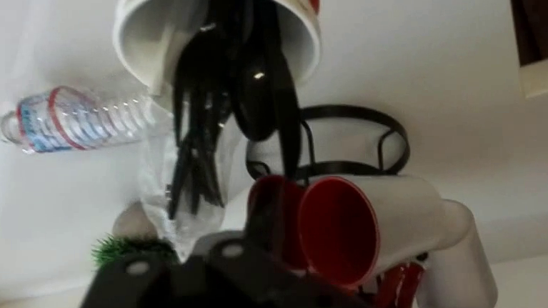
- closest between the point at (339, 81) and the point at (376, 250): the point at (376, 250)
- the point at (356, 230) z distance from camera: 429 mm
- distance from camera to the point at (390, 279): 469 mm
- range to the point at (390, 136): 570 mm
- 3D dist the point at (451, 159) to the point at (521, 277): 486 mm
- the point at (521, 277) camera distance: 971 mm
